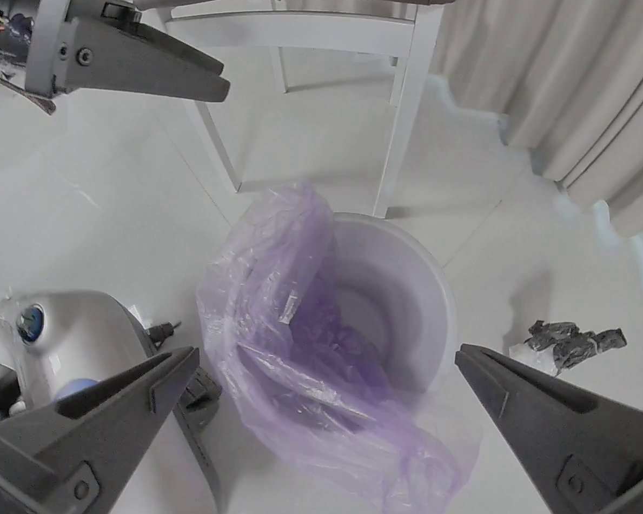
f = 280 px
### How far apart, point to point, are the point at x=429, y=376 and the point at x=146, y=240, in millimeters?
around 615 millimeters

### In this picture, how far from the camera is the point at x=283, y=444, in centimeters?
around 21 centimeters

